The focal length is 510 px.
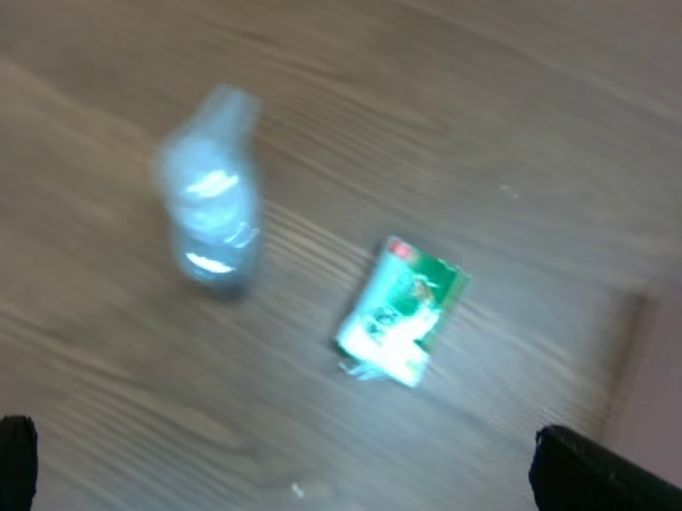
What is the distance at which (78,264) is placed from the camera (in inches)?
14.05

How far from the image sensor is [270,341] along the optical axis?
0.36 meters

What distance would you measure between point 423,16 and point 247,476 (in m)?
0.39

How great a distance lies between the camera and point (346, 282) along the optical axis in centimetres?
37.4

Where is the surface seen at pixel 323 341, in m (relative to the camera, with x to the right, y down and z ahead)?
(-0.014, 0.062, 0.363)

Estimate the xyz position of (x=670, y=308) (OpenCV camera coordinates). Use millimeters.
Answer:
(223, 37, 364)

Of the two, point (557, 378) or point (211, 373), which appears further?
point (557, 378)

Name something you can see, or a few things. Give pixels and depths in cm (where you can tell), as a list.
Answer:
- green packet (403, 308): 34.6 cm
- clear spray bottle (211, 194)

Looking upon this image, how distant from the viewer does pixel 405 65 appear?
0.42m

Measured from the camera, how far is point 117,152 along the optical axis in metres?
0.38

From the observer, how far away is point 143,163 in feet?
1.24

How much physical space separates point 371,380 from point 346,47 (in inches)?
10.43

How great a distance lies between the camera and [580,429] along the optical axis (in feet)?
1.21

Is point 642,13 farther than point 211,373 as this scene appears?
Yes

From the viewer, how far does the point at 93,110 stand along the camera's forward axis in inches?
15.09

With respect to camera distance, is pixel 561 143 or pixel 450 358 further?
pixel 561 143

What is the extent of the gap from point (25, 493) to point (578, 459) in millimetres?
97

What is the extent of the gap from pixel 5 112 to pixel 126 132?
0.10 metres
